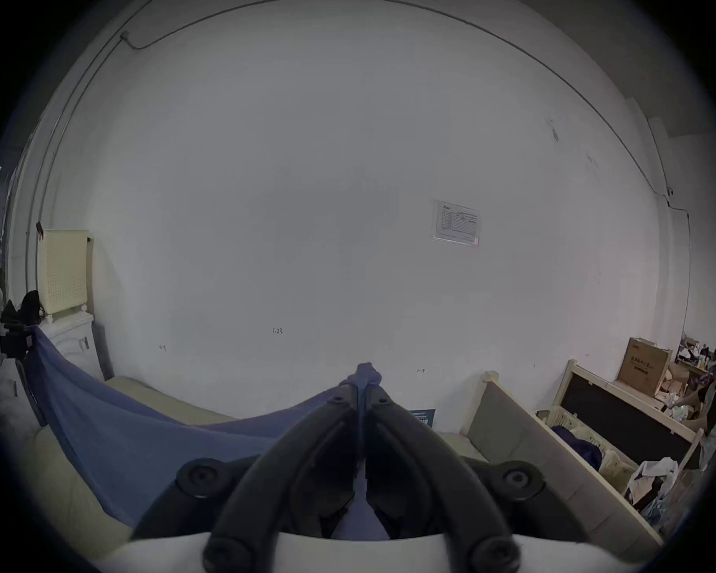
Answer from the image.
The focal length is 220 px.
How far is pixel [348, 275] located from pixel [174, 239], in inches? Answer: About 31.1 inches
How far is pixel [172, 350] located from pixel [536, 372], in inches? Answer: About 77.6 inches
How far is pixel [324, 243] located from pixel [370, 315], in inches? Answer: About 12.8 inches
